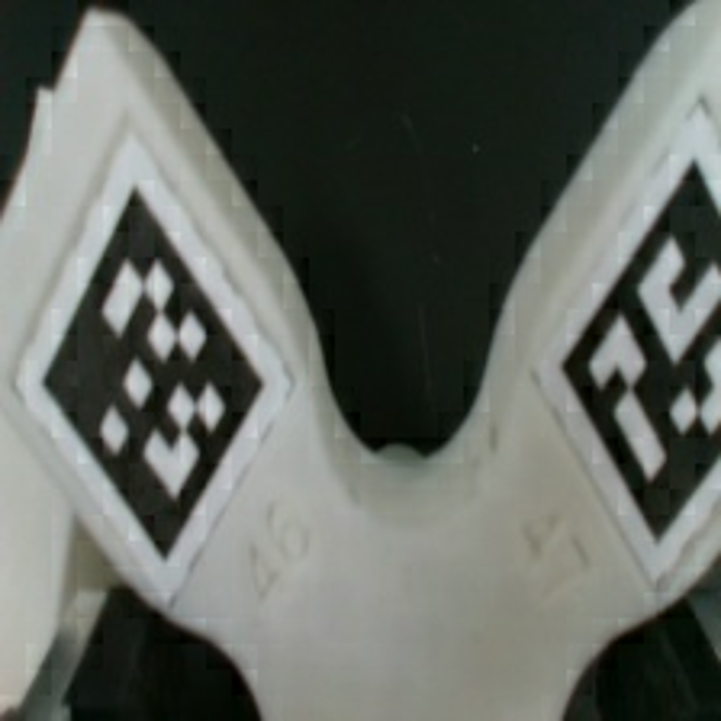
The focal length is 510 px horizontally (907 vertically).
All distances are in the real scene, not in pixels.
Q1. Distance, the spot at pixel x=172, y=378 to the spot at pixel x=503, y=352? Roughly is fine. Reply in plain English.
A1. Looks like 4 centimeters.

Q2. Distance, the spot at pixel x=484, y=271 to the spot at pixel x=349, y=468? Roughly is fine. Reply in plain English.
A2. Looks like 7 centimeters.

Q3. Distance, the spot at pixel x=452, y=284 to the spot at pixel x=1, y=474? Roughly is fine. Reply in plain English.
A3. Looks like 9 centimeters.

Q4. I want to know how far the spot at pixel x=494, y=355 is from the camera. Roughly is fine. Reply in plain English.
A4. I'd estimate 7 centimeters.

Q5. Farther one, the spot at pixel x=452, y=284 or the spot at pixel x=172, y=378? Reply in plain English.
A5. The spot at pixel x=452, y=284 is more distant.

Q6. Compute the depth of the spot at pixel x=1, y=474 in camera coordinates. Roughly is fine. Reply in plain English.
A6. The camera is 9 centimeters from the spot at pixel x=1, y=474.

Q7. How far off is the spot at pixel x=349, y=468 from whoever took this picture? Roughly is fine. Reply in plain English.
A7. I'd estimate 7 centimeters.

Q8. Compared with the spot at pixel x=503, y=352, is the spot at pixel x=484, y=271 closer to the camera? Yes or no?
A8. no

